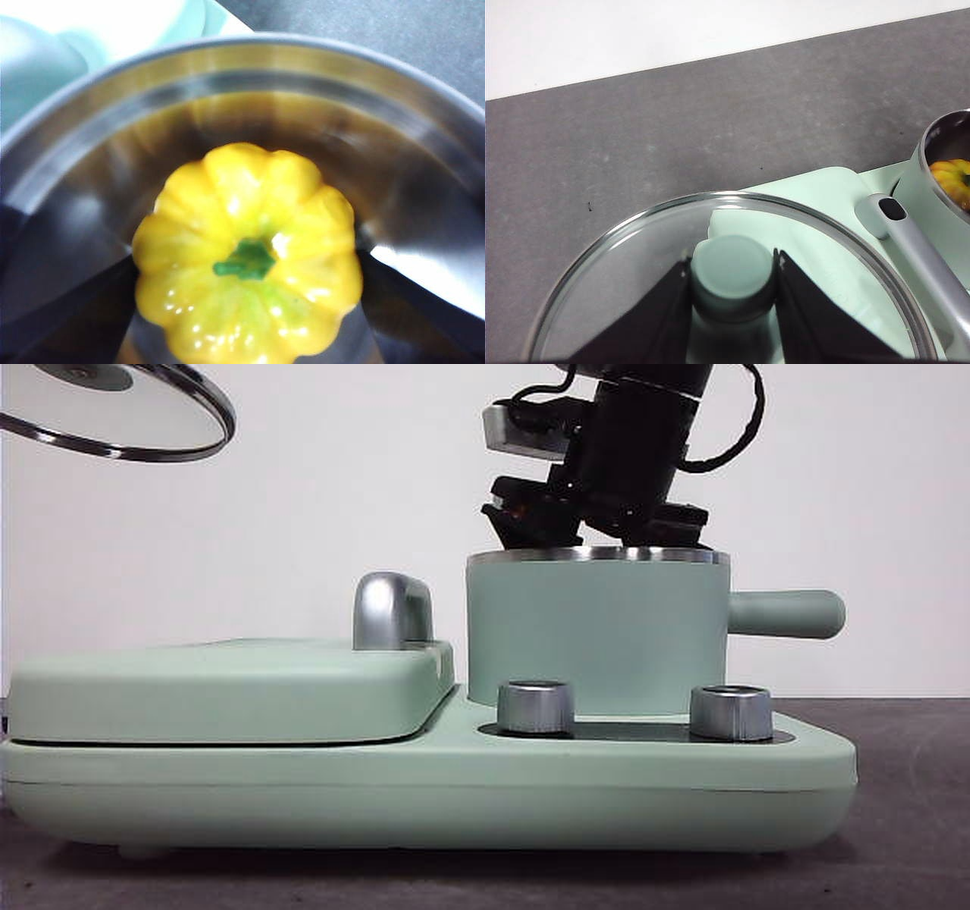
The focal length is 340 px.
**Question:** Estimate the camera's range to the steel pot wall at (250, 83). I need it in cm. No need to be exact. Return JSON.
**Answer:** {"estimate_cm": 9}

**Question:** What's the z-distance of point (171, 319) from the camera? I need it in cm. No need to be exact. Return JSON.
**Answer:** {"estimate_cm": 9}

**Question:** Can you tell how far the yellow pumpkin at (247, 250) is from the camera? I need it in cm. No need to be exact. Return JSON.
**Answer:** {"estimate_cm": 10}

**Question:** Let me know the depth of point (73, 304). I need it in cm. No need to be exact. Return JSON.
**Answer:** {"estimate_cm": 9}

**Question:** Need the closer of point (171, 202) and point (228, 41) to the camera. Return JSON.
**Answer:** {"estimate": "point (228, 41)"}

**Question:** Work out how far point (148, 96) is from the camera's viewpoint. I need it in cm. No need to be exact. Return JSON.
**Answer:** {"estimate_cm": 9}

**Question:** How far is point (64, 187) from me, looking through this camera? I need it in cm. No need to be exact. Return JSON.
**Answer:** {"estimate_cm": 9}

